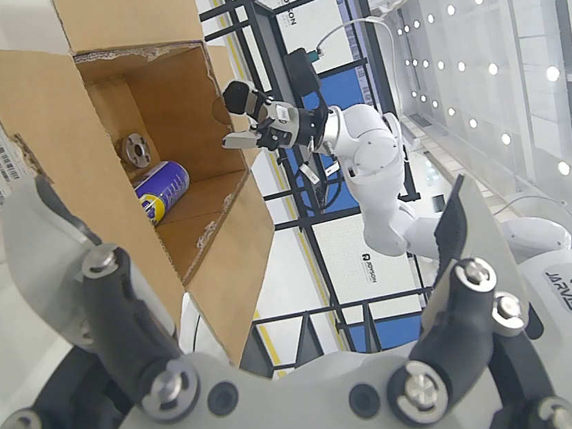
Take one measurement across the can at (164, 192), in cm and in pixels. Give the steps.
True span ≈ 5.9 cm
Edge pixels: (144, 175), (176, 202)
Apparent span = √((176 - 144)² + (202 - 175)²) = 42 px
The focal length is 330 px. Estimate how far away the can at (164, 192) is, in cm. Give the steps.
Distance from the camera = focal length × true span / apparent span = 330 × 5.9 / 42 = 46.4 cm
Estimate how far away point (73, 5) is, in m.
0.258
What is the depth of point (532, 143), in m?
4.833
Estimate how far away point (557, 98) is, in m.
4.375
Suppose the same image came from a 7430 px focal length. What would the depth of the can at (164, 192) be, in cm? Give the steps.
Distance from the camera = focal length × true span / apparent span = 7430 × 5.9 / 42 = 1043.7 cm
